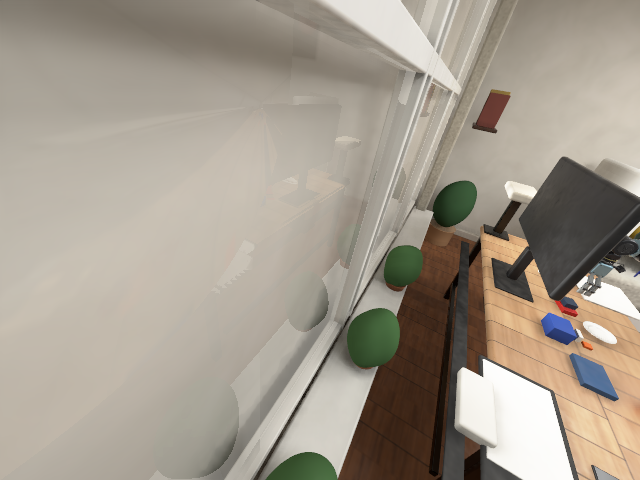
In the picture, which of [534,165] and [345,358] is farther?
[534,165]

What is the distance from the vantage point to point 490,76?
2646 millimetres

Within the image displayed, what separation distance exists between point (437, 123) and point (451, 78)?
15.85 inches

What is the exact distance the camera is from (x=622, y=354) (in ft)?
3.47

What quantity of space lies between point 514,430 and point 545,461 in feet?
0.26

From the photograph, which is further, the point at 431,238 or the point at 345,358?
the point at 431,238

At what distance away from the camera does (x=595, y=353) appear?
103.8cm

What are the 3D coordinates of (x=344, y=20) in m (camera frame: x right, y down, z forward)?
(0.021, -0.192, 0.216)

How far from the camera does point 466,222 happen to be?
11.055 ft

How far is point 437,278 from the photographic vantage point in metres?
2.56

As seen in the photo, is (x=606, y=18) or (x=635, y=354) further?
(x=606, y=18)

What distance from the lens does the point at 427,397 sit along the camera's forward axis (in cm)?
153.4

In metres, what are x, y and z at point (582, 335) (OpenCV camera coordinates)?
(1.183, 0.430, 1.115)

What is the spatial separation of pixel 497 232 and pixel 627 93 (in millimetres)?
1999

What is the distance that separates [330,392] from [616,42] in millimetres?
3667

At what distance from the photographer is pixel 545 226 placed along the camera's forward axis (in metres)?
1.23

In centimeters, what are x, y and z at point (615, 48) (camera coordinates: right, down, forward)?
(261.4, -169.4, 218.8)

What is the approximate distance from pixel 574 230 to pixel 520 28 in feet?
8.64

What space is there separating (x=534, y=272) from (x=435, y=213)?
158.3 centimetres

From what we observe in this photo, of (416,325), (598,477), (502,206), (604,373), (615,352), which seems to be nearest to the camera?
(598,477)

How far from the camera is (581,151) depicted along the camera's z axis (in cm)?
255.9

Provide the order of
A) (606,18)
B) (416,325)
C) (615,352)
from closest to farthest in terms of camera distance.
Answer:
1. (615,352)
2. (416,325)
3. (606,18)

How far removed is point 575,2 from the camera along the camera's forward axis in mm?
2186
